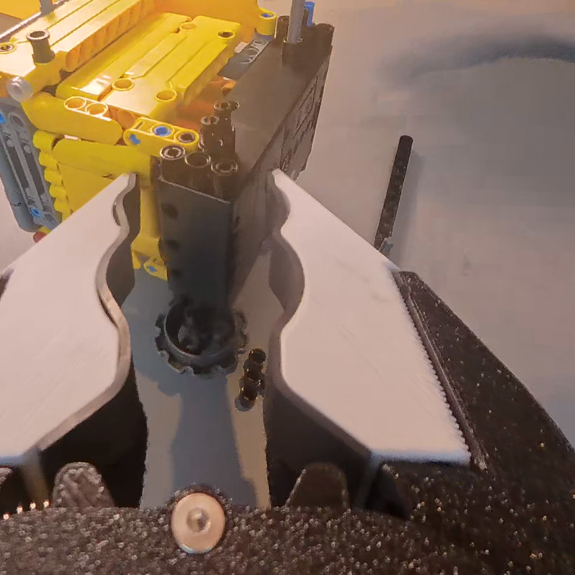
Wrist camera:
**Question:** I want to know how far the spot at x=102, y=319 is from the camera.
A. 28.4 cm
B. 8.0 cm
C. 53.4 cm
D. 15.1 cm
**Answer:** B

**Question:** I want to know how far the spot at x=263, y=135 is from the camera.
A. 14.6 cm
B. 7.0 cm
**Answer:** A

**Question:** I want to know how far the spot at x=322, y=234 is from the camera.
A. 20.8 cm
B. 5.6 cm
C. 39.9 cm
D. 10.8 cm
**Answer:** D

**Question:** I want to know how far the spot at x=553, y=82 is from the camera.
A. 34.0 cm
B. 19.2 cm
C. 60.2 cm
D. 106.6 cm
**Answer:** A

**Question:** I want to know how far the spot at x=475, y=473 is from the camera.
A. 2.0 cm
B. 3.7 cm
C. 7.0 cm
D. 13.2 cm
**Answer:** C

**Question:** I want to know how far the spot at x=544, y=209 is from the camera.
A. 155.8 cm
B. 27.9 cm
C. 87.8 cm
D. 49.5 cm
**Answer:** B

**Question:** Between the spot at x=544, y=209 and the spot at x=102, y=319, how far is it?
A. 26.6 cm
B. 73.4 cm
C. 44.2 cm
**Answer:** A

